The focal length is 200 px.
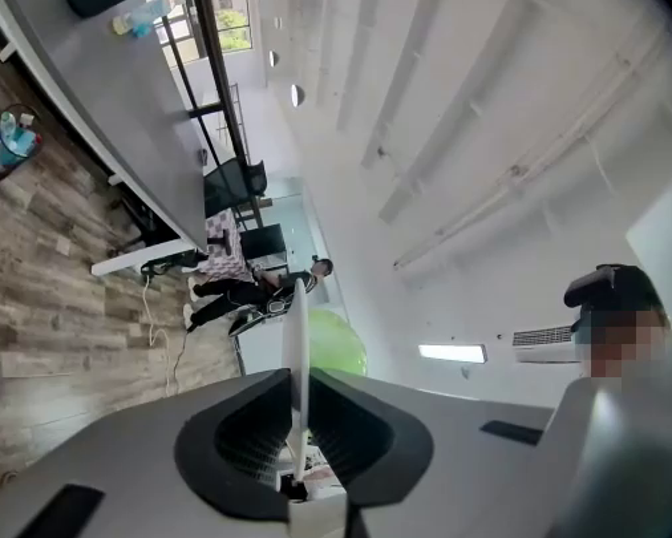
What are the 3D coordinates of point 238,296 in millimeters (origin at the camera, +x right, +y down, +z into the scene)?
(-864, 252, 1639)

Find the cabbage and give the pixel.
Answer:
(337, 343)

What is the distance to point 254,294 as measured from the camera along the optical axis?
1679 millimetres

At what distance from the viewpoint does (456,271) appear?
241.0 centimetres

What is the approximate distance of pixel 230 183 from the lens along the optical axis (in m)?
1.237

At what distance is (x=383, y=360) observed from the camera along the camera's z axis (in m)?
3.833

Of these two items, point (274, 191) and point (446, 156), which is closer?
point (446, 156)

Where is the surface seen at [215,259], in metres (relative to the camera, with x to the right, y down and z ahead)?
(-0.932, -0.076, 1.388)

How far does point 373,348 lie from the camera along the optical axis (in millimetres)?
3845

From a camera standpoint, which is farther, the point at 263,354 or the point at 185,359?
the point at 263,354

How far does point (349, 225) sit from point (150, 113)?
384.3 centimetres

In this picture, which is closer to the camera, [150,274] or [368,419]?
[368,419]

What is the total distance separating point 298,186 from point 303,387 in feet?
16.355

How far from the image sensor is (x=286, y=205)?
14.684ft

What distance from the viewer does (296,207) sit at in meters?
4.545

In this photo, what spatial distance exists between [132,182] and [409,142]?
10.251 ft

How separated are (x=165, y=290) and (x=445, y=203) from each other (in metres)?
3.180

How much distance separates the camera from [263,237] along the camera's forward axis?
1.856m
